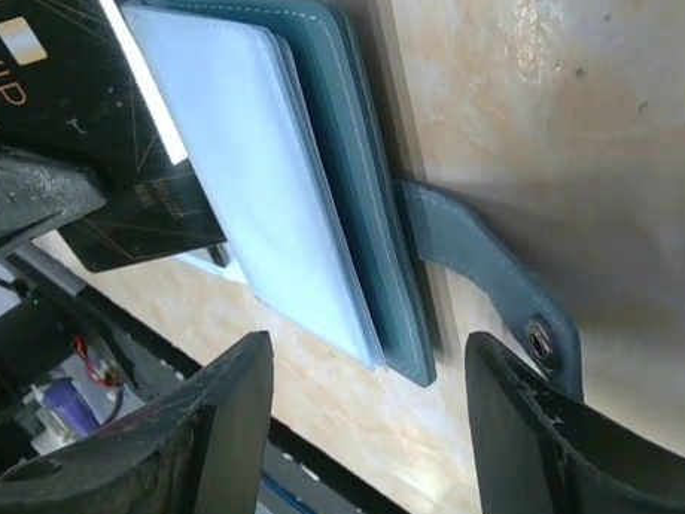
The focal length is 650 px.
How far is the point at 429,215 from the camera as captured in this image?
5.39 inches

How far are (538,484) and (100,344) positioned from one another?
1.577 ft

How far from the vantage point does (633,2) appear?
8.2cm

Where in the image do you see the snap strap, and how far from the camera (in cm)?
[526, 328], 12.7 cm

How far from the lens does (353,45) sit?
0.119m

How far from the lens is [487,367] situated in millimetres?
118

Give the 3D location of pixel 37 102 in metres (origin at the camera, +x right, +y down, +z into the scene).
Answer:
(-0.082, -0.042, 0.180)

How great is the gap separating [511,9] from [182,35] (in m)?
0.076

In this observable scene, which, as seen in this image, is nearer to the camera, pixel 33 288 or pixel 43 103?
pixel 43 103

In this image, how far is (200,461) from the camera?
88 mm

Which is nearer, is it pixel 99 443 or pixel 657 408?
pixel 99 443

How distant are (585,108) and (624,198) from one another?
17mm

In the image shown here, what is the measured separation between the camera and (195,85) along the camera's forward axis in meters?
0.150

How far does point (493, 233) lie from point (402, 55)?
0.039m

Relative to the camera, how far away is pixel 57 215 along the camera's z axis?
195mm

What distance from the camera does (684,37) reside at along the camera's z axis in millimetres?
80

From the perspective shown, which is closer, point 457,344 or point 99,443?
point 99,443

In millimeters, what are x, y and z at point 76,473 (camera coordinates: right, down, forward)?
(-29, 24, 73)
